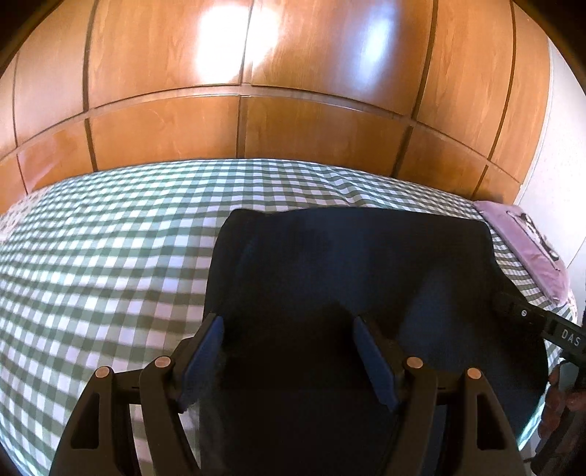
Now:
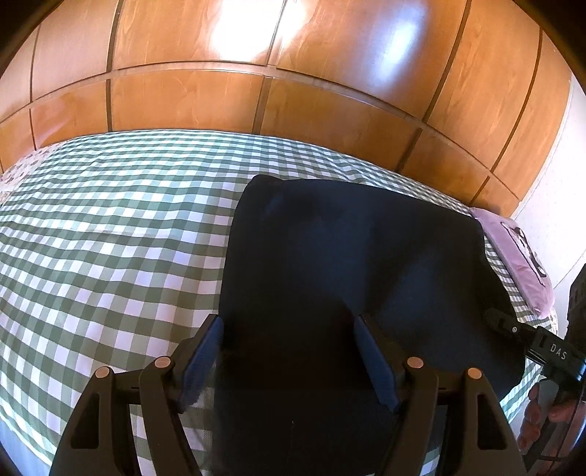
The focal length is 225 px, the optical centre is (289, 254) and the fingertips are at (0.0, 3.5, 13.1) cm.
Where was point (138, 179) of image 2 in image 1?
[119, 224]
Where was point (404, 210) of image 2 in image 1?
[403, 224]
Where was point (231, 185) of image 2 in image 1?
[212, 221]
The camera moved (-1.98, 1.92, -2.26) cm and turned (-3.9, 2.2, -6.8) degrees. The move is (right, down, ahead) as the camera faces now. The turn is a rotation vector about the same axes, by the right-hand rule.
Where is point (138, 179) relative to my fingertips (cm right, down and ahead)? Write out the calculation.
Same point in image 1: (119, 224)
Lens distortion: too large to triangulate
Depth ≈ 23.9 cm
Right of the camera ≈ -20.1 cm
Down from the camera ≈ -9.9 cm
Offset = (right, down, depth) − fingertips = (-20.1, -9.9, 23.9) − (0.0, 3.5, 13.1) = (-20.1, -13.4, 10.8) cm
Between the fingers? no
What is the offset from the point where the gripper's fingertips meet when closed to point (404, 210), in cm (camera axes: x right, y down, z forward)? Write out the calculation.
Same point in image 1: (403, 224)
Lens distortion: too large to triangulate
Depth ≈ 17.6 cm
Right of the camera ≈ 10.1 cm
Down from the camera ≈ -3.8 cm
Offset = (right, down, depth) − fingertips = (10.1, -3.8, 17.6) − (0.0, 3.5, 13.1) = (10.1, -7.3, 4.5) cm
Between the fingers? no
